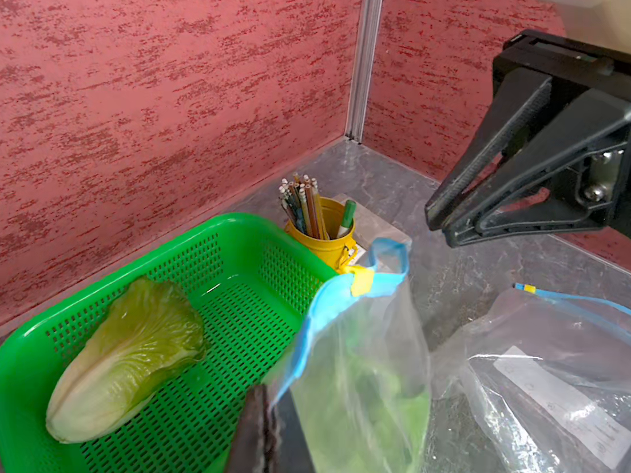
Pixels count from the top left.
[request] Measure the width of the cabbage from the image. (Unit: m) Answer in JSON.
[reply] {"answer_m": 0.093}
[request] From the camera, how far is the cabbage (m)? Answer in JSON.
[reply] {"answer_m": 0.429}
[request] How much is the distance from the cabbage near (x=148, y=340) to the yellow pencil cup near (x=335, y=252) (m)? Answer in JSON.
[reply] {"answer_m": 0.260}
